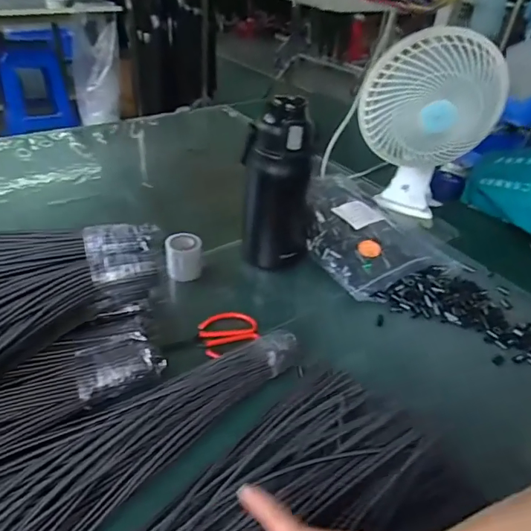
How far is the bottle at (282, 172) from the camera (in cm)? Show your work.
Edges: (280, 95), (269, 269)
Actual size ≈ 24.2 cm
Apparent size = √((280 − 269)² + (269 − 95)²) = 174 px
Focal length ≈ 430 px
Depth = focal length × actual size / apparent size = 430 × 24.2 / 174 = 59.8 cm
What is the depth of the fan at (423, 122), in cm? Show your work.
Edges: (430, 27), (430, 219)
Actual size ≈ 32.3 cm
Apparent size = 219 − 27 = 192 px
Depth = focal length × actual size / apparent size = 430 × 32.3 / 192 = 72.3 cm
